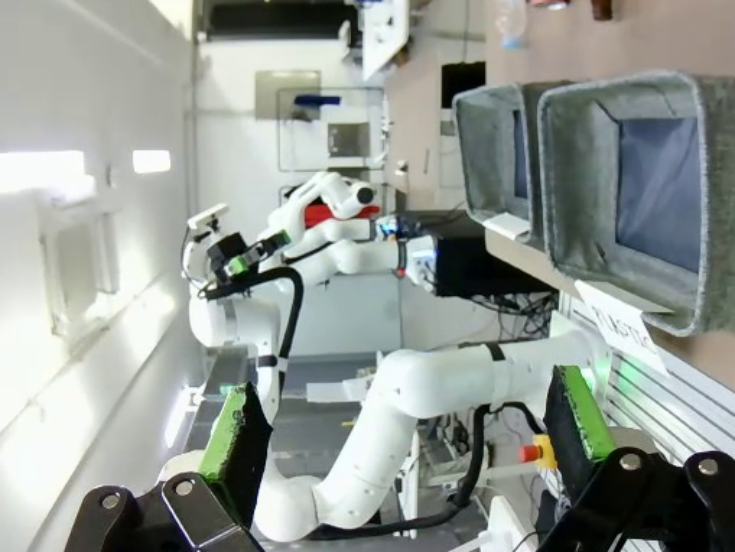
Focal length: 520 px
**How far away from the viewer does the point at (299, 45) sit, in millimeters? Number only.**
5144

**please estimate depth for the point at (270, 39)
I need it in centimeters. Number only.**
509.0

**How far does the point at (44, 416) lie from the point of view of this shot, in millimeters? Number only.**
2195

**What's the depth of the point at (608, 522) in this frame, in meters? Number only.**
0.076

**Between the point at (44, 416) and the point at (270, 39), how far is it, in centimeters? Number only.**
433.5

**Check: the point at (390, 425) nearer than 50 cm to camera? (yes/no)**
No.

